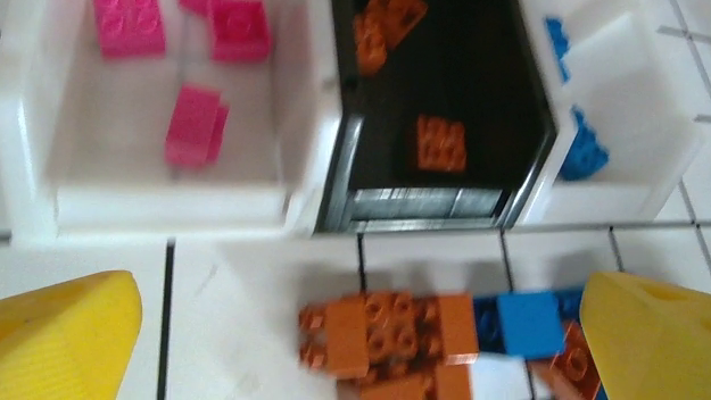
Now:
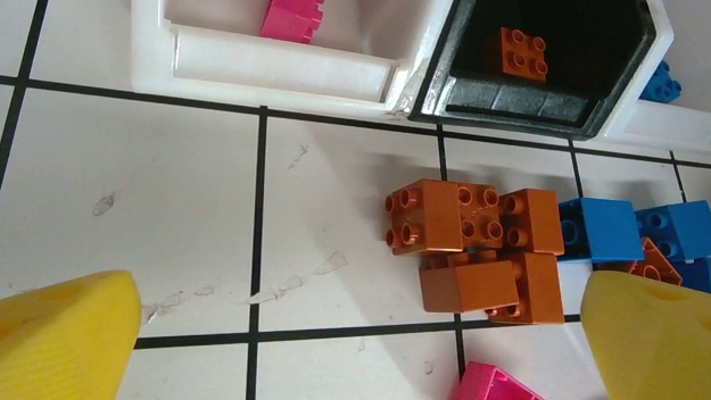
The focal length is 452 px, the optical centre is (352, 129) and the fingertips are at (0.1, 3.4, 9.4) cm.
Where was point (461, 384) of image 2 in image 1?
out of view
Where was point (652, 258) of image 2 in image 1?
[577, 342]
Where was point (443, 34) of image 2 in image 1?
[333, 161]
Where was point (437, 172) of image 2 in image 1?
[354, 278]
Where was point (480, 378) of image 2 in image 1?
out of view
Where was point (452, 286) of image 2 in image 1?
out of view
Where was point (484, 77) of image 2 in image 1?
[389, 185]
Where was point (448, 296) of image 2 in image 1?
out of view
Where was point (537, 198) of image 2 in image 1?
[449, 304]
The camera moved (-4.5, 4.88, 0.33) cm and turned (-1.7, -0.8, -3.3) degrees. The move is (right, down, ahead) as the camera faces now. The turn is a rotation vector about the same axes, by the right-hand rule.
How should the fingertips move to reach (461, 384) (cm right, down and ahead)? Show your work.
In image 1: out of view, so can't triangulate
Estimated depth ≈ 20.8 cm
Right of the camera ≈ 5.0 cm
Down from the camera ≈ 11.9 cm
From the fingertips = (right, down, depth) − fingertips = (5.0, 11.9, 20.8) − (0.1, 3.4, 9.4) = (4.9, 8.5, 11.4) cm
Between the fingers? no
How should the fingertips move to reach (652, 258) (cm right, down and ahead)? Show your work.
In image 1: (577, 342)
Lens distortion: small
Corrected for the turn = (577, 342) rotated by (1.7, 0.8, 3.3) degrees = (570, 340)
Disparity in x = 570 − 652 = -82 px
Pixels from centre = 570 − 352 = 218 px
Depth = (focal length × move right − pixels from centre × move ahead) / disparity = (452 × (-4.5) − 218 × 0.33) / (-82) = (-2034 − 71.94) / (-82) = -2105.94 / (-82) = 25.7 cm
Right of the camera ≈ 17.3 cm
Down from the camera ≈ 7.4 cm
From the fingertips = (right, down, depth) − fingertips = (17.3, 7.4, 25.7) − (0.1, 3.4, 9.4) = (17.2, 4.0, 16.3) cm
Between the fingers? no
